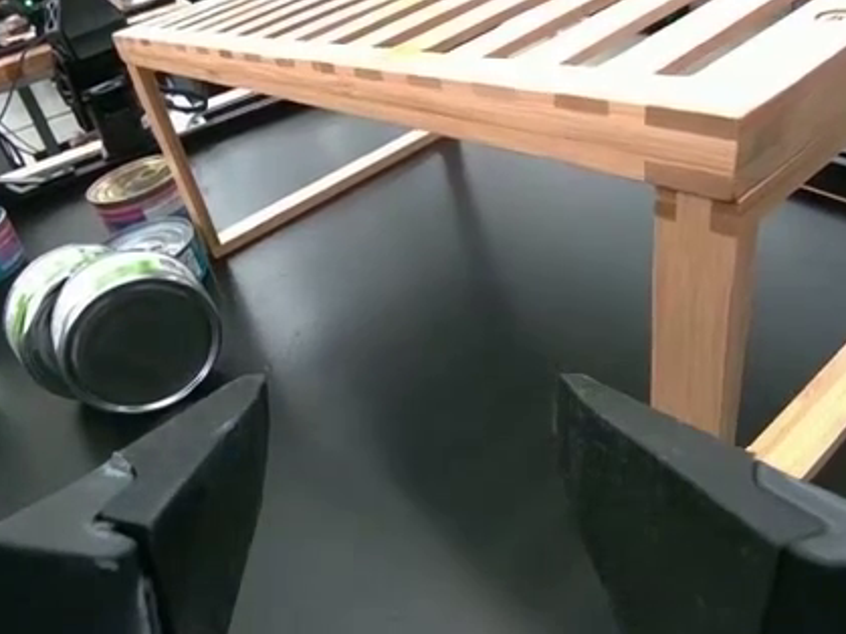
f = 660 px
- approach-axis distance from the gripper tips to the silver-lidded tin @ 136,315: 0.214 m.
- side offset from the fingertips to the silver-lidded tin @ 136,315: 0.120 m to the left.
